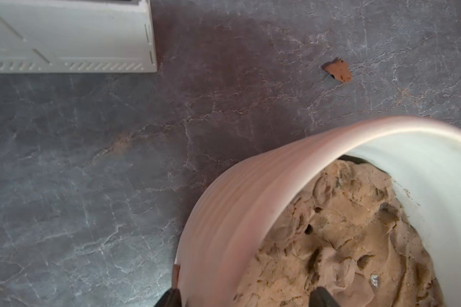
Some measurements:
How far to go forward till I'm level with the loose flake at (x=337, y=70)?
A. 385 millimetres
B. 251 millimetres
B.
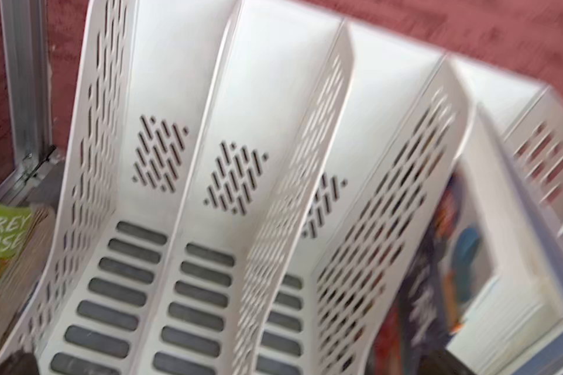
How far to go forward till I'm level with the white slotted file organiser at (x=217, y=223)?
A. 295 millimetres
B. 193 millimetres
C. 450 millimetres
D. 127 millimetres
A.
